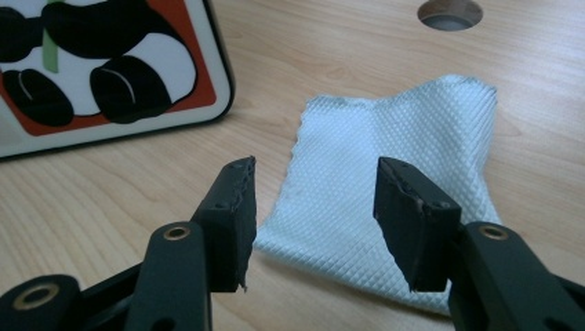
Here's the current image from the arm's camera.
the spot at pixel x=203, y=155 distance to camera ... 20.7 centimetres
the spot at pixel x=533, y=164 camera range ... 16.2 centimetres
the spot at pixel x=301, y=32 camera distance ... 26.5 centimetres
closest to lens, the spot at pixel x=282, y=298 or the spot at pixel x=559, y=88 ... The spot at pixel x=282, y=298
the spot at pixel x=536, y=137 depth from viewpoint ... 17.1 centimetres
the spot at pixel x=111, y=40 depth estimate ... 18.2 centimetres
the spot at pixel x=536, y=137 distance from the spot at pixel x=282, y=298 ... 16.9 centimetres
